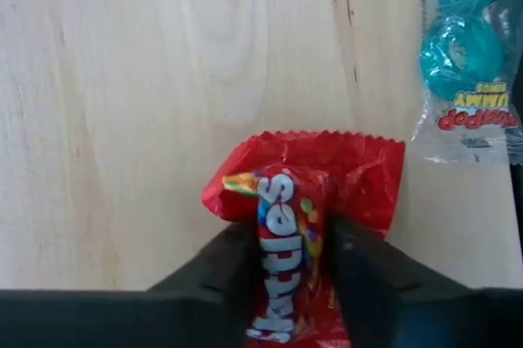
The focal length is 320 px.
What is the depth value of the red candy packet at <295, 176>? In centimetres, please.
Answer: 8
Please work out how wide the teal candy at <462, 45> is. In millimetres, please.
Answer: 23
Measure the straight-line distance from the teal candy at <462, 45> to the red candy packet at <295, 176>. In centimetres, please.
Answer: 6
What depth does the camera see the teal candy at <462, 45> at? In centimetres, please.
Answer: 9
